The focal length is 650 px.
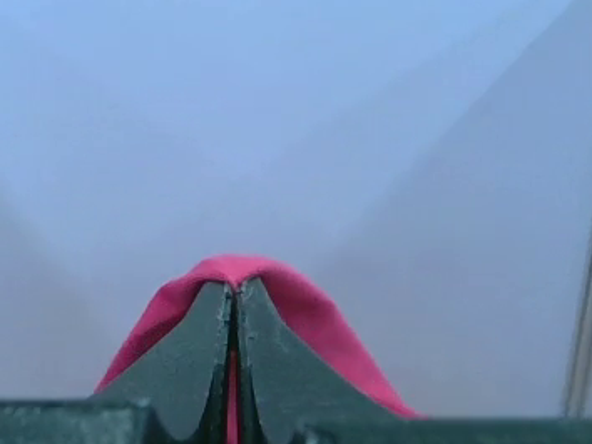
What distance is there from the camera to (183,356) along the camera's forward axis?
0.094m

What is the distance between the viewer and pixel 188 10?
0.816m

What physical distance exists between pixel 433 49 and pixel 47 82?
21.30 inches

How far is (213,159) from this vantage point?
2.908 feet

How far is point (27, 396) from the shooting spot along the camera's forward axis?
2.903 feet

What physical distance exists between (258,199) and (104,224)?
0.711 feet

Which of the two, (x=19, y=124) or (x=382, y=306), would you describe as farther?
(x=382, y=306)

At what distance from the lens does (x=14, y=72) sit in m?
0.762

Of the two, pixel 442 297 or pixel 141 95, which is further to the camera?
pixel 442 297

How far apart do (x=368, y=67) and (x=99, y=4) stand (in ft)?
1.242

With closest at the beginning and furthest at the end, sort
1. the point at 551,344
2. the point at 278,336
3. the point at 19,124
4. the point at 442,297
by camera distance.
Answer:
the point at 278,336
the point at 19,124
the point at 442,297
the point at 551,344

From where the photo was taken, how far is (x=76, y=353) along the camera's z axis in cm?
89.2

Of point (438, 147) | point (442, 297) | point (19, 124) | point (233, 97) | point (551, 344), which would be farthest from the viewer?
point (551, 344)

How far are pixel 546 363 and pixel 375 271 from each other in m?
0.417

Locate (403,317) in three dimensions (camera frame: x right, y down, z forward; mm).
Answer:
(171, 154, 1072)

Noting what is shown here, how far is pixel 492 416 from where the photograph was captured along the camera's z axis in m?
1.174

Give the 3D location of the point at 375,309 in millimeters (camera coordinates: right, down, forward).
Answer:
(123, 138, 1049)

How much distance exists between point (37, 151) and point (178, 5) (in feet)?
0.843

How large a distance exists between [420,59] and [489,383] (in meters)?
0.587

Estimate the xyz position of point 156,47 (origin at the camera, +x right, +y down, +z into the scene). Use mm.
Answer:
(-179, -224, 816)

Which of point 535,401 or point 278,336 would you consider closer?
point 278,336

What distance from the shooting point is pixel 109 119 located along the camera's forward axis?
82.0cm

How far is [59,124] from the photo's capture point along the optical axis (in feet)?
2.624
